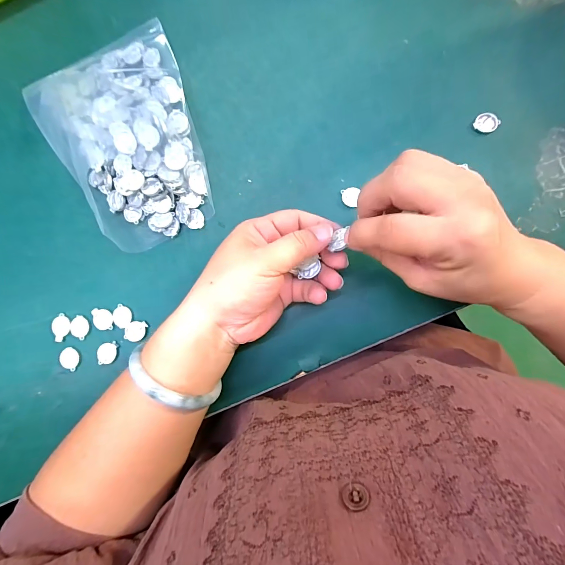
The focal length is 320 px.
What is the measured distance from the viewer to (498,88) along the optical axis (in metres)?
0.270

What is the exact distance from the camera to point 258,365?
0.877 ft

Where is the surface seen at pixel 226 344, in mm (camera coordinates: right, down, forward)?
(-39, 43, 219)

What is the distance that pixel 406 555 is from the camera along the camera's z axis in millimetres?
130

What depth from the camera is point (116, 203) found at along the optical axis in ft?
0.929

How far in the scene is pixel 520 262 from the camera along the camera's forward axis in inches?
7.19

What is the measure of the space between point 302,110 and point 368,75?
65 millimetres

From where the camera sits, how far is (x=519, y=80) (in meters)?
0.270

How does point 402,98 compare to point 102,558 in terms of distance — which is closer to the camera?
point 102,558

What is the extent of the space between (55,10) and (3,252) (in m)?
0.246

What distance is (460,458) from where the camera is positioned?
0.148 m

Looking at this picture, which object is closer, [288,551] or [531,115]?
[288,551]

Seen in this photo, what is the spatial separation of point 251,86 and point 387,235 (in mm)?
210

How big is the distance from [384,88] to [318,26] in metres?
0.086

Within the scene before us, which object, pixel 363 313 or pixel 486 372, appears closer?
pixel 486 372

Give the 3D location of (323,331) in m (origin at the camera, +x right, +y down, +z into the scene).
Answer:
(0.034, 0.041, 0.263)

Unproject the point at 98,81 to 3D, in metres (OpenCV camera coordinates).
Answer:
(-0.172, -0.188, 0.297)

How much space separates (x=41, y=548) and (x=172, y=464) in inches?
3.26

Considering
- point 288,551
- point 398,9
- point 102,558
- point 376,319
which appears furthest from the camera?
point 398,9

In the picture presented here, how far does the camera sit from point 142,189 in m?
0.272

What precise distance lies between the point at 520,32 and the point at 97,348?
0.456 metres

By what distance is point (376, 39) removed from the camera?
0.935 feet

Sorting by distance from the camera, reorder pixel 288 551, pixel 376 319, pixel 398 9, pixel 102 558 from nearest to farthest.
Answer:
1. pixel 288 551
2. pixel 102 558
3. pixel 376 319
4. pixel 398 9
